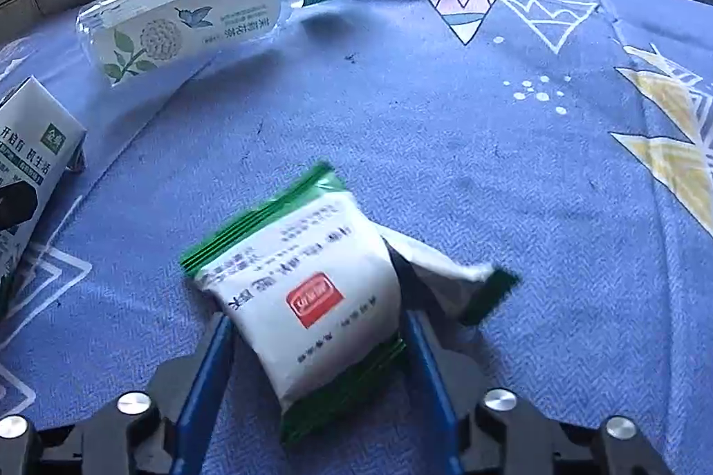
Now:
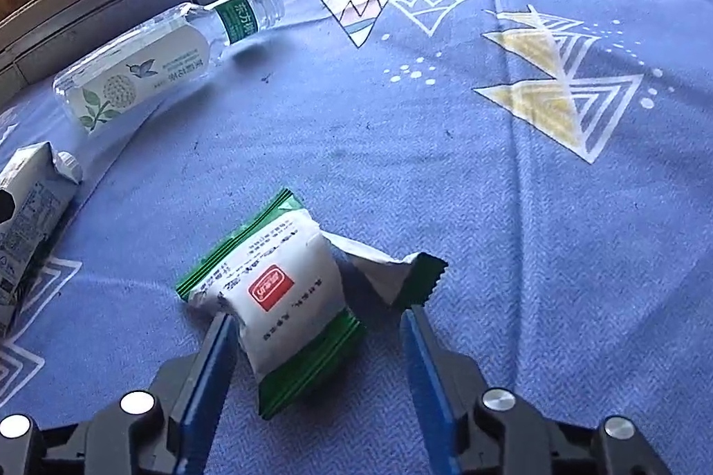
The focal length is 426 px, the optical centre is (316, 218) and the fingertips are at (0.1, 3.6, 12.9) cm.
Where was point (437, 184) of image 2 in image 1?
[588, 252]
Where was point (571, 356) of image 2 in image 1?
out of view
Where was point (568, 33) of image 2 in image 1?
[699, 91]
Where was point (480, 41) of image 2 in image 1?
[614, 75]
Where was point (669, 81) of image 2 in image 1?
out of view
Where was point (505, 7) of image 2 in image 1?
[629, 41]
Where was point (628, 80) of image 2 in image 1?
out of view
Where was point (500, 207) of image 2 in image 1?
[654, 295]
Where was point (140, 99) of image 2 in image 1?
[184, 54]
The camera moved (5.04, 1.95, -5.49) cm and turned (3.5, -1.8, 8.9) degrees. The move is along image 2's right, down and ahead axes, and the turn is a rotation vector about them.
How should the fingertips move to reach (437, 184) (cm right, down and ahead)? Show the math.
Same point in image 1: (588, 252)
Lens distortion: too large to triangulate
Depth ≈ 18.2 cm
Right of the camera = (x - centre x) · depth / focal length = (437 - 316) · 18.2 / 426 = 5.2 cm
Down from the camera = (y - centre y) · depth / focal length = (184 - 218) · 18.2 / 426 = -1.5 cm
From the fingertips = (right, down, depth) - fingertips = (5.2, -1.5, 18.2) - (0.1, 3.6, 12.9) = (5.1, -5.1, 5.3) cm
Between the fingers? no
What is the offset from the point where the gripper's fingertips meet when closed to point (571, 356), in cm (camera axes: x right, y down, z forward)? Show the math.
Same point in image 1: out of view, so can't triangulate
Depth ≈ 11.7 cm
Right of the camera ≈ 8.4 cm
Down from the camera ≈ 4.6 cm
From the fingertips = (right, down, depth) - fingertips = (8.4, 4.6, 11.7) - (0.1, 3.6, 12.9) = (8.3, 1.0, -1.2) cm
Between the fingers? no
